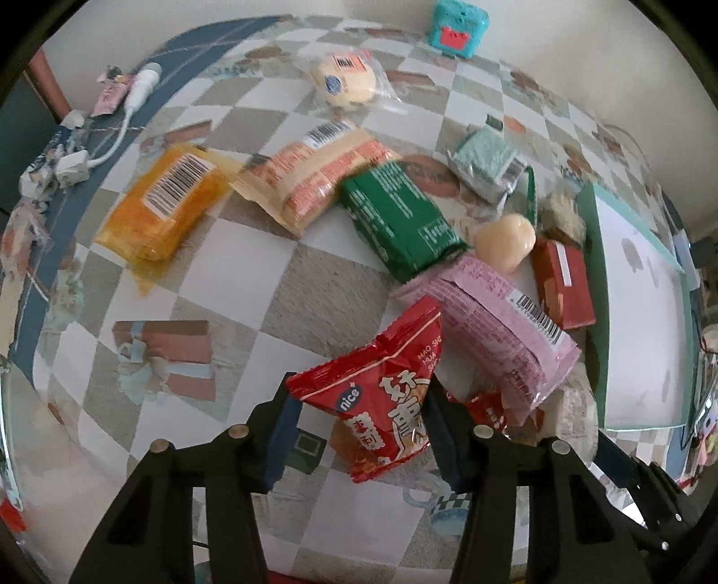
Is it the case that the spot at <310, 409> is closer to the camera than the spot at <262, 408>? nope
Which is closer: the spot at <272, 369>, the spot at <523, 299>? Going with the spot at <523, 299>.
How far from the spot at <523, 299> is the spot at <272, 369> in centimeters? Best guess: 14.6 cm.
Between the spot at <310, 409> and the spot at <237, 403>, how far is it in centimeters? They're about 4.5 cm apart.
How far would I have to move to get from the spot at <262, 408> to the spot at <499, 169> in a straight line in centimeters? My estimate is 21.5 cm.
